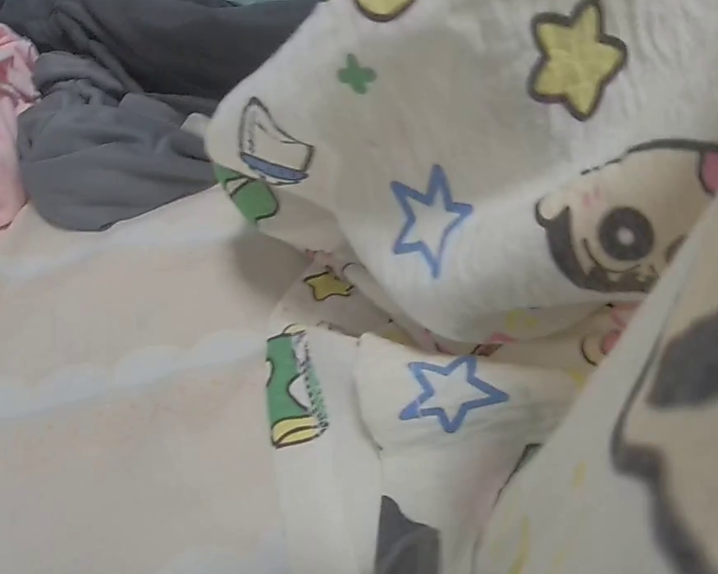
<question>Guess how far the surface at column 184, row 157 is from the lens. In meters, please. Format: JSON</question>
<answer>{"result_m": 0.241}</answer>
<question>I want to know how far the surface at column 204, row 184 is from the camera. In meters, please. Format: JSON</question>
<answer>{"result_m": 0.240}</answer>
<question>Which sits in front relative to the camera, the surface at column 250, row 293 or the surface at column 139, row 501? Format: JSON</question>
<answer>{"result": "surface at column 139, row 501"}</answer>
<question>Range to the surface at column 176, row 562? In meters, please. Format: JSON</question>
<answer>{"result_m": 0.090}</answer>
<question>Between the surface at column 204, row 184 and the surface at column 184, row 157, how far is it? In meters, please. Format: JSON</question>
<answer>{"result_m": 0.021}</answer>
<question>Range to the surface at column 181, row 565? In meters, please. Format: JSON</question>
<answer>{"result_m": 0.089}</answer>
